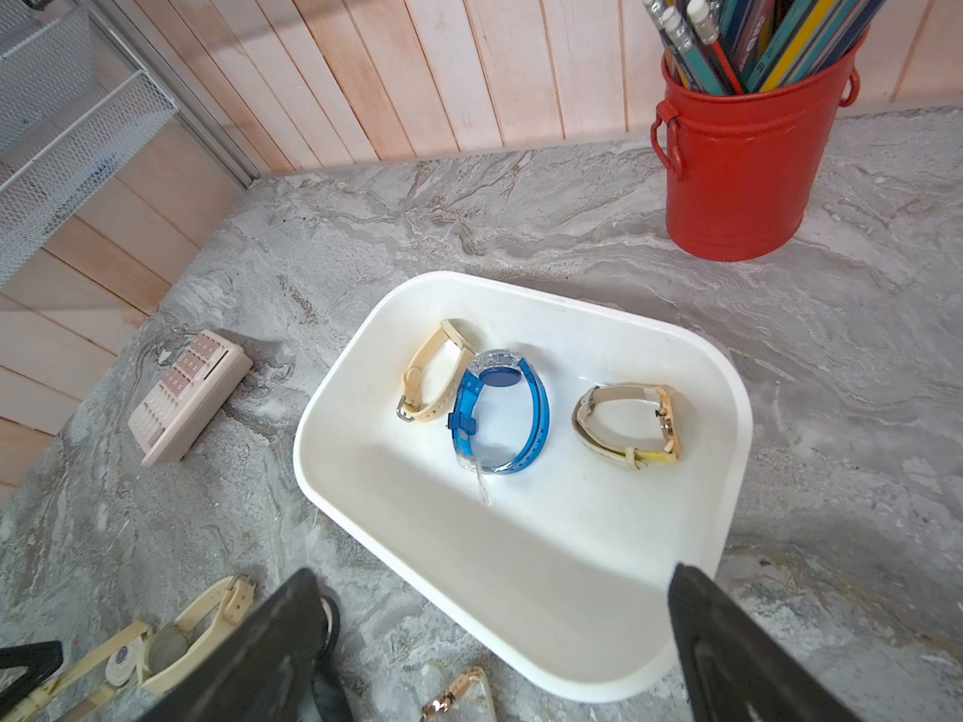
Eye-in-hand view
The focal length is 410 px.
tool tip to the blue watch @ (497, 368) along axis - 18.7 cm
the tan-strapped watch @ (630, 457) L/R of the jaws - Right
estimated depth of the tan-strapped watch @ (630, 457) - 23.6 cm
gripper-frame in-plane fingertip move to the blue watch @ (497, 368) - Left 0.4 cm, down 4.3 cm
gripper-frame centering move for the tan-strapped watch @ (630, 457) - Right 7.4 cm, down 6.5 cm
